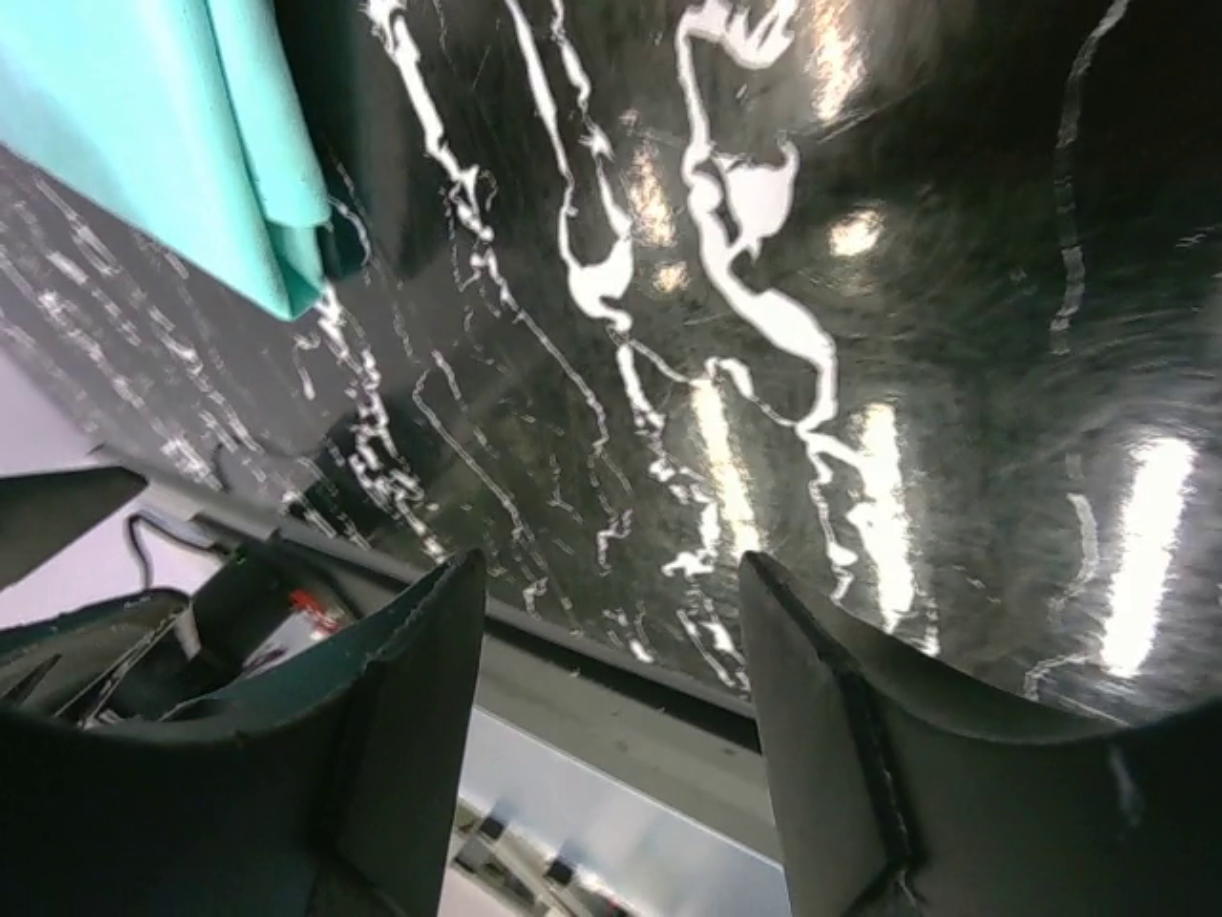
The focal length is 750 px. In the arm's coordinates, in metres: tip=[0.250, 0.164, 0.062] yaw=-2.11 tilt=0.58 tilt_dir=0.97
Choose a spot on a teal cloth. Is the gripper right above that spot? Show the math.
Teal cloth: at (159, 106)
Spot straight below the gripper: (733, 407)
Gap right in the image ≈ -0.147 m
Gap up in the image ≈ 0.049 m
Image right, in the arm's axes = (cos(yaw), sin(yaw)) = (cos(-2.11), sin(-2.11)) = (-0.513, -0.858)
Image up, in the arm's axes = (-sin(yaw), cos(yaw)) = (0.858, -0.513)
Move = gap right × image right + gap up × image up = -0.147 × (-0.513, -0.858) + 0.049 × (0.858, -0.513) = (0.117, 0.101) m
New position = tip + move = (0.250, 0.164) + (0.117, 0.101) = (0.367, 0.265) m
Length of the move = √(0.117² + 0.101²) = 0.155 m
Lined up (within 0.02 m)? 0.155 ≥ 0.02, so no
